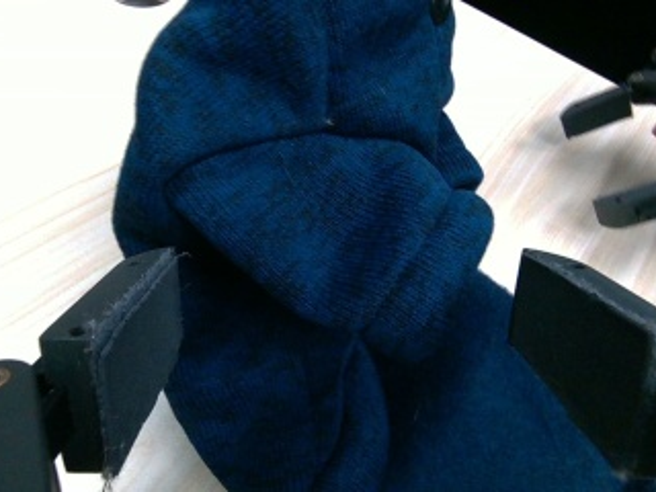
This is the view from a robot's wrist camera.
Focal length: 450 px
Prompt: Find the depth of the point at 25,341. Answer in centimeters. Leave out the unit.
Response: 18.0

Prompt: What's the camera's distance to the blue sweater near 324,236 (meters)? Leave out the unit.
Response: 0.133

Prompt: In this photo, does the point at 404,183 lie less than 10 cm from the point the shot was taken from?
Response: no

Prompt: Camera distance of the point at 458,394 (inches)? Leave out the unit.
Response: 5.8

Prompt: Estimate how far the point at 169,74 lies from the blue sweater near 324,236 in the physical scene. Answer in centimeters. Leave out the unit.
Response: 6.2

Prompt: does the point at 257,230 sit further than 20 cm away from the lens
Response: no

